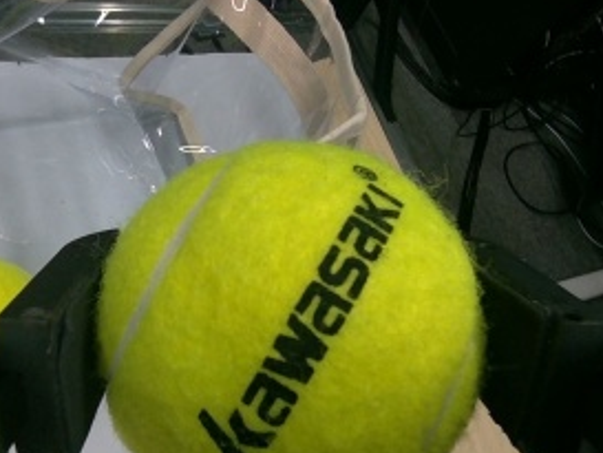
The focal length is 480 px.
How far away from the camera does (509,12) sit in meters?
1.360

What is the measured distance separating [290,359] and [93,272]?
3.7cm

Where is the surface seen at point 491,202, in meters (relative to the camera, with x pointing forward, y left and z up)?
(1.502, -0.553, 0.071)

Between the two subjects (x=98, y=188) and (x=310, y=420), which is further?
(x=98, y=188)

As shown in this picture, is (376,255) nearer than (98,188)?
Yes

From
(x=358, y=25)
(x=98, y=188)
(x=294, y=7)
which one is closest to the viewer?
(x=294, y=7)

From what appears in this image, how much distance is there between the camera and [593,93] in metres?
1.719

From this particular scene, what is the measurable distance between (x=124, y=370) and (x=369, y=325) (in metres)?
0.037

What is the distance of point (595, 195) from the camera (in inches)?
64.92

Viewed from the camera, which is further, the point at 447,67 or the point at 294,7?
the point at 447,67

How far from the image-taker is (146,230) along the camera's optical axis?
0.072m

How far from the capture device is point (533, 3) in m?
1.305

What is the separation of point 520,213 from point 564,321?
158.3 cm

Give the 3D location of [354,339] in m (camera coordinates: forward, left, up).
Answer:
(0.065, -0.007, -0.015)

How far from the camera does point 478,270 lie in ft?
0.291

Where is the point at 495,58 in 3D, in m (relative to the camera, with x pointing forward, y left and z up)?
(1.462, -0.549, 0.480)

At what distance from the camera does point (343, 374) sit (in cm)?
6.4

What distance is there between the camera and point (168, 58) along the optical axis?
34.3 cm

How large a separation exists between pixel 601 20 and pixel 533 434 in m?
1.861

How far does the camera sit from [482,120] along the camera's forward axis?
63.41 inches

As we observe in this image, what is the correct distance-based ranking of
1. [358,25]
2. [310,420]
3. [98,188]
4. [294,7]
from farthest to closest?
[358,25] → [98,188] → [294,7] → [310,420]

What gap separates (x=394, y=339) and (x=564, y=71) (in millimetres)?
1915
